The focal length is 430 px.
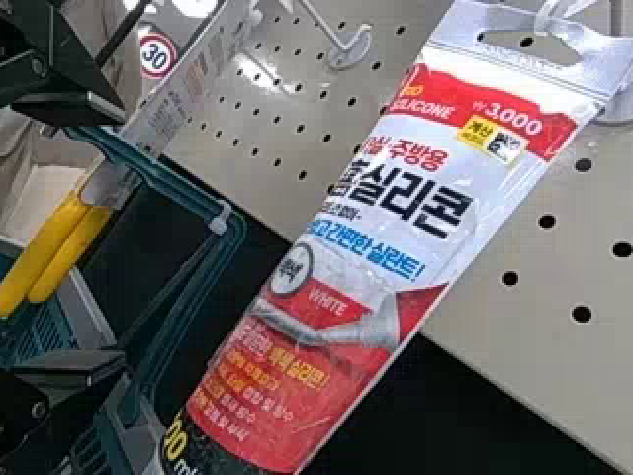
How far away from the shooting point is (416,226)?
0.346 feet

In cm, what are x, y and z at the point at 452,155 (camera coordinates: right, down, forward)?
(3.4, -2.1, 10.8)

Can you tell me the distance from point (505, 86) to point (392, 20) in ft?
0.69

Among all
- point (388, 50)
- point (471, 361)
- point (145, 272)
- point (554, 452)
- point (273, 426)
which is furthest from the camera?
point (145, 272)

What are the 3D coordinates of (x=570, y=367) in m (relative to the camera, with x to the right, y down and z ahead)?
(0.094, 0.048, 0.158)

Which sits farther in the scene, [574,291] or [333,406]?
[574,291]

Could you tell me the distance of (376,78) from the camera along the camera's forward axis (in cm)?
27.9

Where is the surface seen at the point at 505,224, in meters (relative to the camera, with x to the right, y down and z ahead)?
(0.085, -0.006, 0.193)

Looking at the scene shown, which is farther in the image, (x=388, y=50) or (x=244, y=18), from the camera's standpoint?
(x=388, y=50)

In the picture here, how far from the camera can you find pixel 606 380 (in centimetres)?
15.1

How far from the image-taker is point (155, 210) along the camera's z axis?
1.168 feet

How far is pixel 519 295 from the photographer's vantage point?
0.584 ft

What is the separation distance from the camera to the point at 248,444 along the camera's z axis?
0.341 ft

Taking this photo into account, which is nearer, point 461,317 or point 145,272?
point 461,317

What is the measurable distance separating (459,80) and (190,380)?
0.24m

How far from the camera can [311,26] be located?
344mm

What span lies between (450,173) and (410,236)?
19 mm

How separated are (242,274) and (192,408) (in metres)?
0.17

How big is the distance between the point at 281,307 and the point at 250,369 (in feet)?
0.06

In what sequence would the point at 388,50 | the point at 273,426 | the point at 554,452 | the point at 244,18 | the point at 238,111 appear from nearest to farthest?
the point at 273,426
the point at 554,452
the point at 244,18
the point at 388,50
the point at 238,111

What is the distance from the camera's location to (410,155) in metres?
0.11

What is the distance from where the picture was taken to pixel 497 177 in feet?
0.34
